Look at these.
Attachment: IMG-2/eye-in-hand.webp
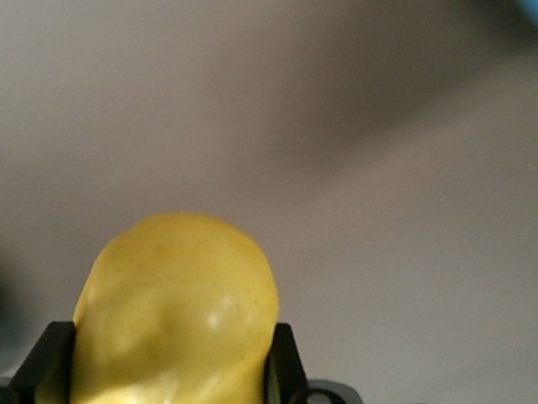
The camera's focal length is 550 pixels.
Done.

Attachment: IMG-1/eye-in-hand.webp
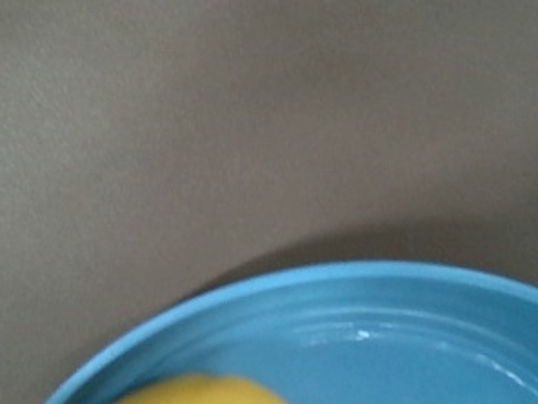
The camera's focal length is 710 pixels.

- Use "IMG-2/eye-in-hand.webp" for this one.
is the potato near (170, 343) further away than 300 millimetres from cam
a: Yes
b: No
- b: No
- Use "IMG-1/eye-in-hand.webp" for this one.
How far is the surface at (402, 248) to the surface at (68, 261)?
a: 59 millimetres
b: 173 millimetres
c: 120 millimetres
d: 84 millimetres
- d: 84 millimetres
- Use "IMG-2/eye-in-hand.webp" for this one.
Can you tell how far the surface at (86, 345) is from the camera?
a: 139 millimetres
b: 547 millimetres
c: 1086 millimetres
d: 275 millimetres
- a: 139 millimetres
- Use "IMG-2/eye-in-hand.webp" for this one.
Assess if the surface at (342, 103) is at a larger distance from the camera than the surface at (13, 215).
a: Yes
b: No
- b: No
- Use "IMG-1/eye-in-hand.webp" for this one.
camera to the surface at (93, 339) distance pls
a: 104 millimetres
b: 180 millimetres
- b: 180 millimetres
